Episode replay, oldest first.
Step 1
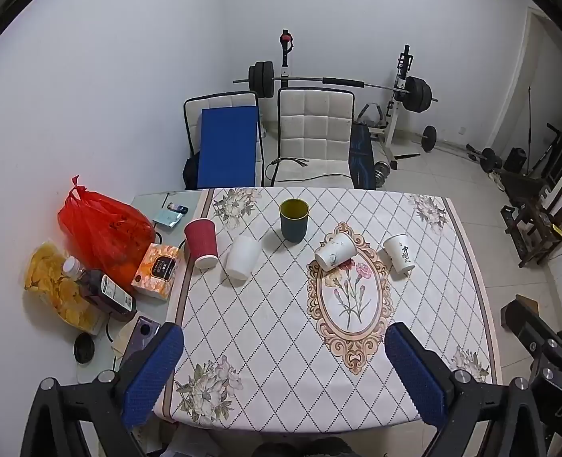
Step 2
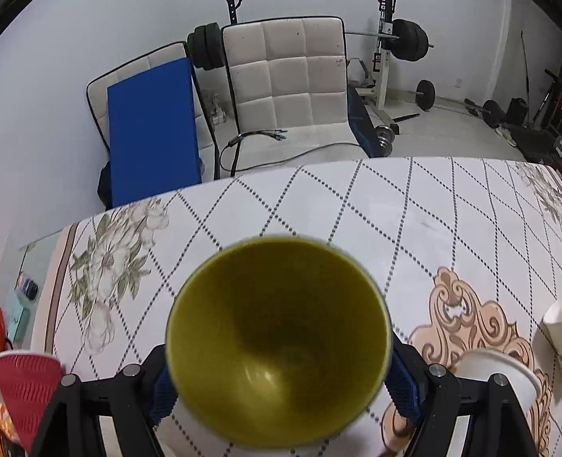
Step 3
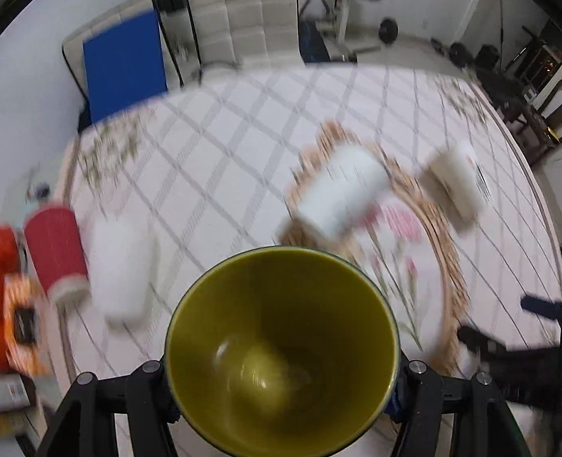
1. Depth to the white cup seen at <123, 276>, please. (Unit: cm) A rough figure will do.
19
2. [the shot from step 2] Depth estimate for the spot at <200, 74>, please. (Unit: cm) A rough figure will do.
144
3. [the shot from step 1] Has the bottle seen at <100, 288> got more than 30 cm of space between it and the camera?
yes
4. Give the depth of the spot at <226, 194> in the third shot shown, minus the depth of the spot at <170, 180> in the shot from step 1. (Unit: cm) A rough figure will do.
-84
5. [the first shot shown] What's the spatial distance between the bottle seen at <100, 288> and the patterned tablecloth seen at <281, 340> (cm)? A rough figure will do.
42
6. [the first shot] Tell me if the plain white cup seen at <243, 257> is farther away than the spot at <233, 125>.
no
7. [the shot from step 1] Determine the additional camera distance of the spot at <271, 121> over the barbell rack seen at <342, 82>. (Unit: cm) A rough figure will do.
61
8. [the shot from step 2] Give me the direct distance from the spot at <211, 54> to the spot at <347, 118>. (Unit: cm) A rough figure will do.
91
